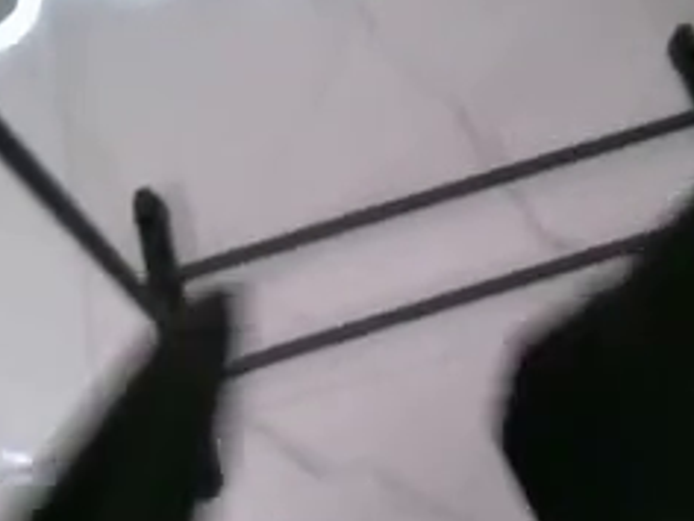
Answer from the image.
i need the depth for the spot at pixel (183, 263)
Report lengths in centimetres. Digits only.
118.6
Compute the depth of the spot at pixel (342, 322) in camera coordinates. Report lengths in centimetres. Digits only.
112.0
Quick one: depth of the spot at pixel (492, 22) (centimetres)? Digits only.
129.0
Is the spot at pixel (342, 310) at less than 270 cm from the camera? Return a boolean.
true
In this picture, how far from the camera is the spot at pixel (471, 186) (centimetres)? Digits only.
118.1
